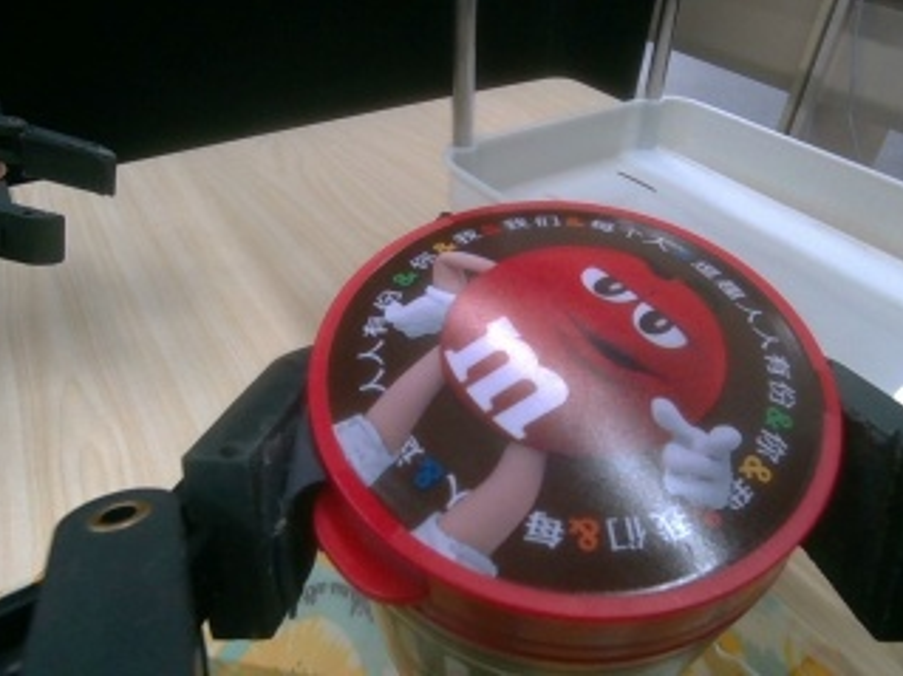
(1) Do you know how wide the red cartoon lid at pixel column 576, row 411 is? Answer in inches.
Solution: 2.6 inches
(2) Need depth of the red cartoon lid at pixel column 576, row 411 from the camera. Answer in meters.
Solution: 0.075 meters
